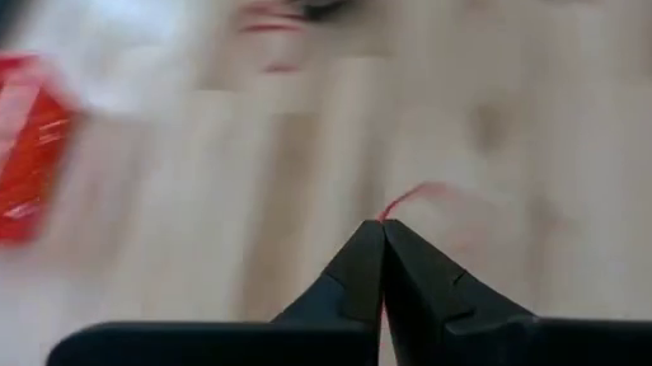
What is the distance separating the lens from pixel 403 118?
0.277m

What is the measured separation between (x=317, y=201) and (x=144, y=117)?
0.555 ft

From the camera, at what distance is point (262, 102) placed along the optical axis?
0.314 meters

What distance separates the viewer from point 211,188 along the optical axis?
300mm

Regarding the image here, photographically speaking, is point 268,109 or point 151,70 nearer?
point 268,109

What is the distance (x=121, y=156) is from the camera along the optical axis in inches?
13.10

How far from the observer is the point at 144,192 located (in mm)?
315

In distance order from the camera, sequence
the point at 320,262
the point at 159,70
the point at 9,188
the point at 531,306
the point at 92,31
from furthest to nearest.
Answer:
the point at 92,31, the point at 159,70, the point at 9,188, the point at 320,262, the point at 531,306

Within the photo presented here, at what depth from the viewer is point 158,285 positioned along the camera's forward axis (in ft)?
0.939

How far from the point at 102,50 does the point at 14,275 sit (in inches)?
7.97

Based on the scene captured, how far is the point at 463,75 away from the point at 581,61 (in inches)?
2.95

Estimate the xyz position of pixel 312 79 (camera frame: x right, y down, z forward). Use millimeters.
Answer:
(-10, -78, 308)

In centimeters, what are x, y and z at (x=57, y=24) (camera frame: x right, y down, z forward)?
(-26.4, -15.6, 41.1)

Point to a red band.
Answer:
(411, 198)

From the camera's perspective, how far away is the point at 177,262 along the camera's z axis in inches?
11.35

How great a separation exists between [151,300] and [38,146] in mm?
157

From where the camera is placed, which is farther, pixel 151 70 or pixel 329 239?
pixel 151 70

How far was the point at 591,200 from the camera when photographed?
0.747ft
